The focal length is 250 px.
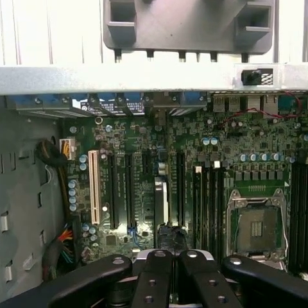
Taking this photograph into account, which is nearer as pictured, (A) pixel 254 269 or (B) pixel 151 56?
(A) pixel 254 269

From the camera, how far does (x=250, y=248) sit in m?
0.313

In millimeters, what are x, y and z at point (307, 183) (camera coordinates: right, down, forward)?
(191, 37, 309)

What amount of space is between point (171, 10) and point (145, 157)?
18.2 cm

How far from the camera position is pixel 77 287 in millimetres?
83

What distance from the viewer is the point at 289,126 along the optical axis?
0.305 m

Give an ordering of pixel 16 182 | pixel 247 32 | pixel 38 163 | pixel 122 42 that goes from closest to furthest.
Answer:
pixel 16 182
pixel 38 163
pixel 247 32
pixel 122 42

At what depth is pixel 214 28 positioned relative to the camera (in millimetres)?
310

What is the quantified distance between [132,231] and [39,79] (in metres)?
0.215

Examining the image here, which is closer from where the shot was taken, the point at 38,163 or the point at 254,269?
the point at 254,269

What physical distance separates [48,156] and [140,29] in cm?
18.7

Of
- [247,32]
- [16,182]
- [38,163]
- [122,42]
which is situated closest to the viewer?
[16,182]

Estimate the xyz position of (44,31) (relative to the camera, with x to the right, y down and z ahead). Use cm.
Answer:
(-13.5, -15.1, 31.3)

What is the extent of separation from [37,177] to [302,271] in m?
0.331

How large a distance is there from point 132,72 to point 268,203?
249mm

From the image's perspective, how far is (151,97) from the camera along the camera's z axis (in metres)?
0.190

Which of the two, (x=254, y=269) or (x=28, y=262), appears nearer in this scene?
(x=254, y=269)

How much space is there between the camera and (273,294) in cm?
8.5

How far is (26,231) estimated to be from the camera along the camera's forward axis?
21.8 cm

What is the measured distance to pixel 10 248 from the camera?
0.626 feet

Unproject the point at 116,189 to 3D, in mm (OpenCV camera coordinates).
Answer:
(-45, 43, 303)

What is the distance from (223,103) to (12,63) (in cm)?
26.2

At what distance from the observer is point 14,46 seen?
31.4 centimetres
